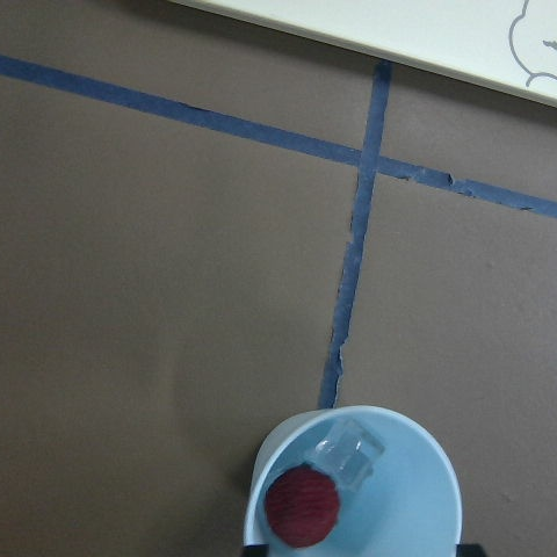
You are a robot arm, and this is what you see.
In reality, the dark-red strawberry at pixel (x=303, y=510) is 1.2 in wide.
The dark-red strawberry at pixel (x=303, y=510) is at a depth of 8.8 in.
